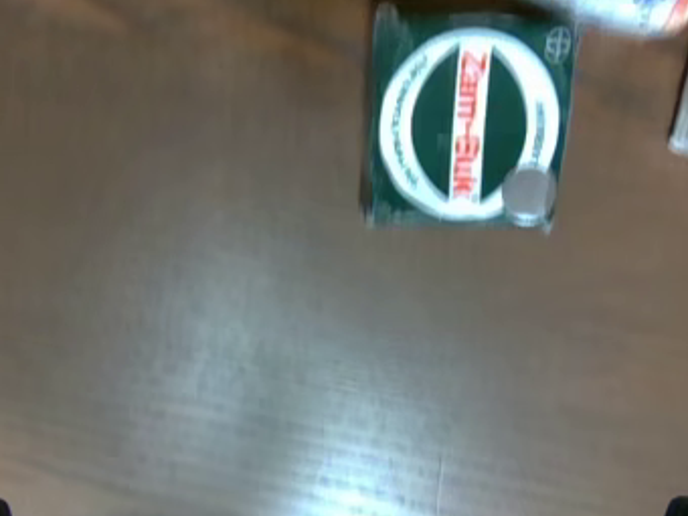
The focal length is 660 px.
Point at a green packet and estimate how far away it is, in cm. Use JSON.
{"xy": [470, 108], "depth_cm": 20.0}
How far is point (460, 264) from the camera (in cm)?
23.8
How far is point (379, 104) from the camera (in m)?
0.20
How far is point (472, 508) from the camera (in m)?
0.27
